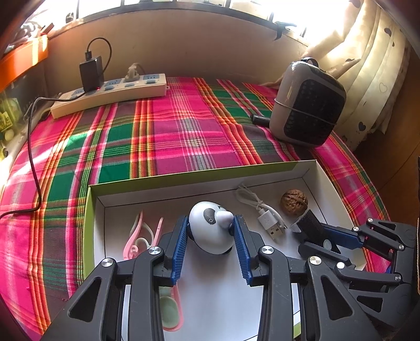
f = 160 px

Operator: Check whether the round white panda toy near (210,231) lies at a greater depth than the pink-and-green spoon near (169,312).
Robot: Yes
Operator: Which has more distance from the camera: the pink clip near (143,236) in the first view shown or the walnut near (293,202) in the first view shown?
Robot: The walnut
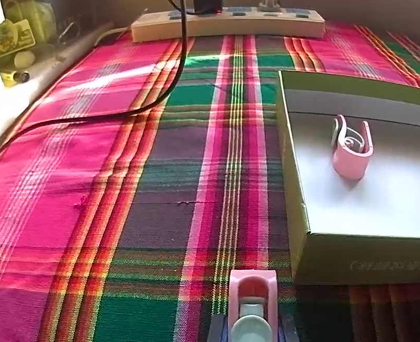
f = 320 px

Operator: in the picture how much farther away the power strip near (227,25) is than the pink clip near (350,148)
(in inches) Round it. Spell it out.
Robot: Eight inches
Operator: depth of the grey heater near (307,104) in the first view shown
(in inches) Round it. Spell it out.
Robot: Seven inches
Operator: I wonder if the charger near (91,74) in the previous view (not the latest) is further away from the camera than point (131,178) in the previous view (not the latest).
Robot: Yes
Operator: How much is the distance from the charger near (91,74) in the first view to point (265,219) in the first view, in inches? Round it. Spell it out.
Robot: Fourteen inches
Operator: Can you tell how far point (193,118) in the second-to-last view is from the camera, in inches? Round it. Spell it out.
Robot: Nine inches
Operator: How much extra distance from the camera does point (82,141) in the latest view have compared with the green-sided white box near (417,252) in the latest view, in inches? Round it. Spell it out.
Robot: Five inches
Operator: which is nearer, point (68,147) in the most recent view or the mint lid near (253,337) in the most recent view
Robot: The mint lid near (253,337) in the most recent view
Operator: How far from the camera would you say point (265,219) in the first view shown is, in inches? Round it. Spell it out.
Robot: Five inches
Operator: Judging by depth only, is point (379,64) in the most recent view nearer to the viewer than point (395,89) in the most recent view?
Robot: No
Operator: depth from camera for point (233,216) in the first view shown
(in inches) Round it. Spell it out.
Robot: Five inches
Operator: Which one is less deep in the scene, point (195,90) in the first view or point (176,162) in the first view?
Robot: Point (176,162) in the first view
